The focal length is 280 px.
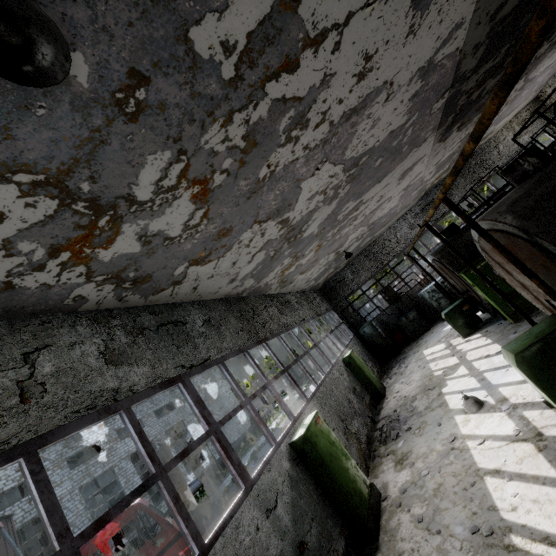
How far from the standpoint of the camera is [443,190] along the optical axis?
191 inches

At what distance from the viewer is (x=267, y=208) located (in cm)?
648

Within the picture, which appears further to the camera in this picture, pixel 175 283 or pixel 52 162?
pixel 175 283

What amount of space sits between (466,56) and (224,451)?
34.8 feet

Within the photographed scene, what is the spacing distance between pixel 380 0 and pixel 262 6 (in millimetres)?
2089

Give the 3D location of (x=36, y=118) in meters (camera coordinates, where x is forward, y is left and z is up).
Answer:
(2.50, 2.16, 1.43)

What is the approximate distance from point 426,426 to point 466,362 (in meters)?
3.30

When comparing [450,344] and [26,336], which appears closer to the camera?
[26,336]

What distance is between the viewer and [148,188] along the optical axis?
12.7 ft

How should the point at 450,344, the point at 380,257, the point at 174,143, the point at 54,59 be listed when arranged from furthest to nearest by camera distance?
the point at 380,257
the point at 450,344
the point at 174,143
the point at 54,59

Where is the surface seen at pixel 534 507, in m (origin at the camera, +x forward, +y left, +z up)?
(4.19, -3.87, -3.46)

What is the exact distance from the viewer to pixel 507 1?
20.1 feet

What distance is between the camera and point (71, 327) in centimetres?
467

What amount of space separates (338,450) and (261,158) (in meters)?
7.10

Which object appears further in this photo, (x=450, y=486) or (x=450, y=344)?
(x=450, y=344)

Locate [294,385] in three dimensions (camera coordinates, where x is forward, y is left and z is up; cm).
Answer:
(890, -51, -343)

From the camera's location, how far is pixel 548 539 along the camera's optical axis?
372 centimetres

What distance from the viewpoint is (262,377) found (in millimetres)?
7887

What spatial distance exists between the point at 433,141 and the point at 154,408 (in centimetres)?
3484

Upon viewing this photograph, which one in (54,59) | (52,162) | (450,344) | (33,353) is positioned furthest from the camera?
(450,344)

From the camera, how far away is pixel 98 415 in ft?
13.4

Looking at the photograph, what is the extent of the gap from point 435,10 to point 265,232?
528 cm

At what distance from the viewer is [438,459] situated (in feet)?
21.9
